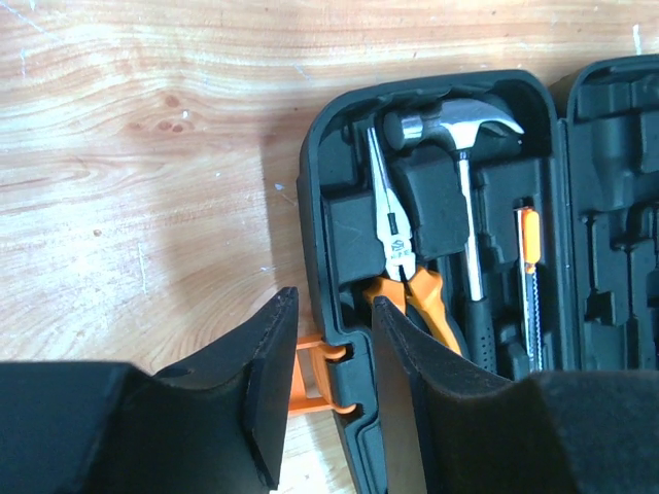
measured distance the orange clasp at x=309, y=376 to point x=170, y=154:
12.7 cm
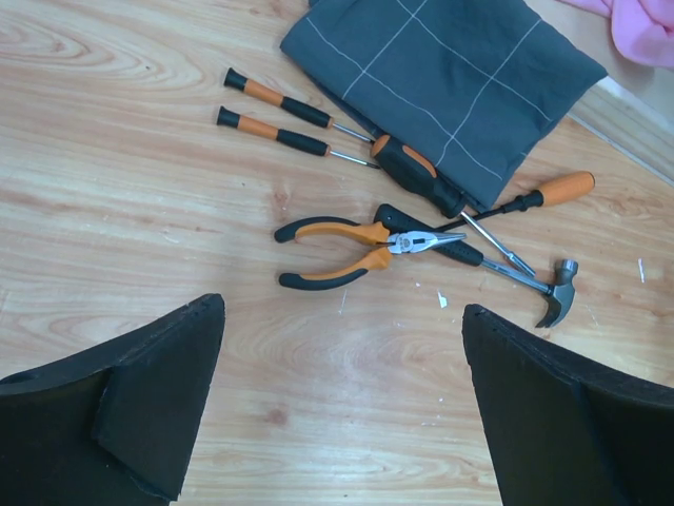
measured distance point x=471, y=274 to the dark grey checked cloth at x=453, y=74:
18.6 cm
